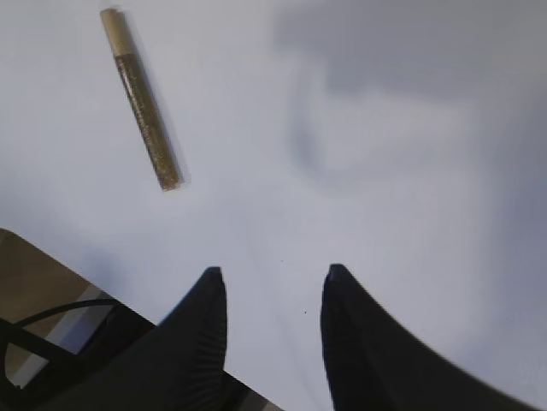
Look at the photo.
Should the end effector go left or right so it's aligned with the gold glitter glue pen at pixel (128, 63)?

left

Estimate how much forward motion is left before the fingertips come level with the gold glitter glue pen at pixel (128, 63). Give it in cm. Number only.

20.2

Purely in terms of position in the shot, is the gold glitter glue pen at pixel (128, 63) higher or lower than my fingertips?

higher

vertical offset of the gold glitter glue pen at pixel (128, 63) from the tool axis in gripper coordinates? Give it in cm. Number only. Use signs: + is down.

-3.2

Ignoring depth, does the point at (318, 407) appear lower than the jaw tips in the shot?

yes

